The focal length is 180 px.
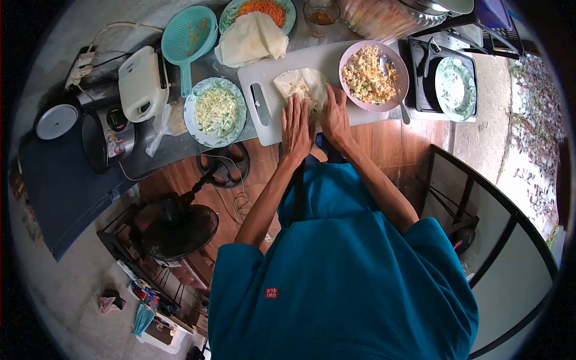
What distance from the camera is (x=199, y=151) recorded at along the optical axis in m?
0.597

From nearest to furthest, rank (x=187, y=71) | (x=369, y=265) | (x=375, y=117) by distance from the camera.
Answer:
1. (x=369, y=265)
2. (x=187, y=71)
3. (x=375, y=117)

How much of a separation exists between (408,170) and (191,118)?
1.577 metres

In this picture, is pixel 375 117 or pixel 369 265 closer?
pixel 369 265

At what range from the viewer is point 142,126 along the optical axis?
0.530 meters

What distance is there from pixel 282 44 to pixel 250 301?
1.815 feet

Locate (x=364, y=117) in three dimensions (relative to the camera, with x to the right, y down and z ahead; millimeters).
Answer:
(213, -186, 472)

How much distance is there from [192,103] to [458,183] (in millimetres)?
1728

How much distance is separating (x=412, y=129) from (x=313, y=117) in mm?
1127

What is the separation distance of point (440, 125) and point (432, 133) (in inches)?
4.66

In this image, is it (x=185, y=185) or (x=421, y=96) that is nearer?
(x=421, y=96)

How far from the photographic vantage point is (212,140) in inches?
20.87

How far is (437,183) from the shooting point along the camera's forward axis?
1.186m

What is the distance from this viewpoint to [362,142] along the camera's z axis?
1259 mm

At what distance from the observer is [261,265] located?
30.8 centimetres

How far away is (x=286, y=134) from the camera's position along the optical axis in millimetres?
480

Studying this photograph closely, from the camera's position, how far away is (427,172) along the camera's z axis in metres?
1.259

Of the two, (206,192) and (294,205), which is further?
(206,192)

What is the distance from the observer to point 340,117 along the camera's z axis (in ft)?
1.331

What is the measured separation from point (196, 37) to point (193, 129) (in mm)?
306

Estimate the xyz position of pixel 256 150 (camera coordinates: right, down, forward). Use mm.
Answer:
(-259, -252, 1397)

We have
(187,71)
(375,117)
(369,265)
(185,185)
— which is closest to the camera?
(369,265)

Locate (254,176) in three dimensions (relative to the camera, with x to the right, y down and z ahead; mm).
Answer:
(-285, -55, 1491)
